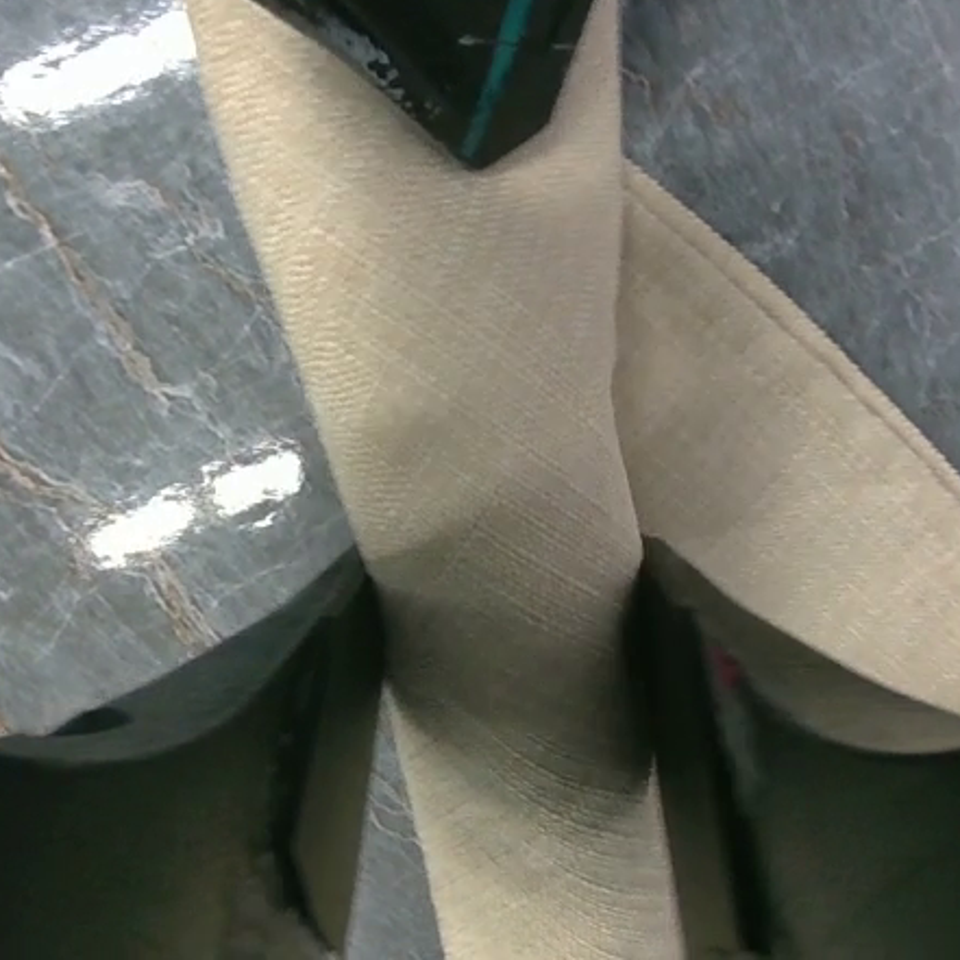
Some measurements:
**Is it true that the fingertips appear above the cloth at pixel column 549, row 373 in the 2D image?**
Nope.

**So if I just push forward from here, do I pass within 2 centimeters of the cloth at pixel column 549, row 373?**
Nope.

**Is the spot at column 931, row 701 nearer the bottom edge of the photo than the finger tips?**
Yep.

